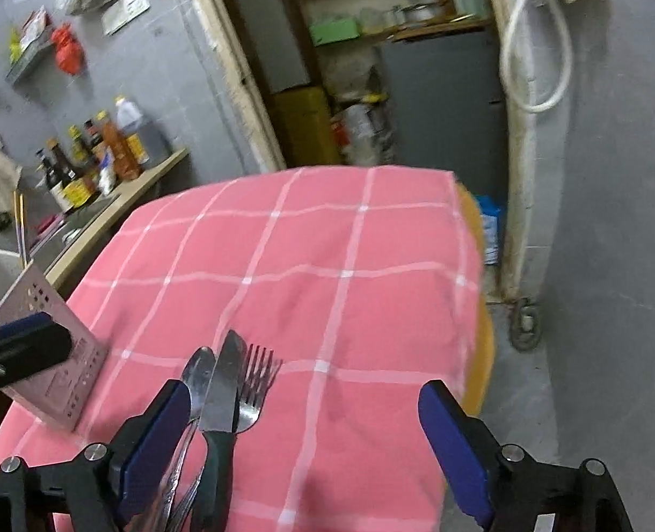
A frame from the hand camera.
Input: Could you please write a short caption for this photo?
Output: A robot gripper reaches over cutlery resting on a pink cloth in a kitchen.
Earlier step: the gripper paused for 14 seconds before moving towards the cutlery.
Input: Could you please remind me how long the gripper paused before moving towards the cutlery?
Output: The gripper paused for 14 seconds.
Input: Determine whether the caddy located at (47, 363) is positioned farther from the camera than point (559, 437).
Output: no
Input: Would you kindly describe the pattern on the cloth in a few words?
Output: White grid lines on pink
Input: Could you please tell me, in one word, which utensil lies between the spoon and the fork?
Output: Knife
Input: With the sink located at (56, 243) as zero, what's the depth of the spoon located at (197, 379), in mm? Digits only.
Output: -576
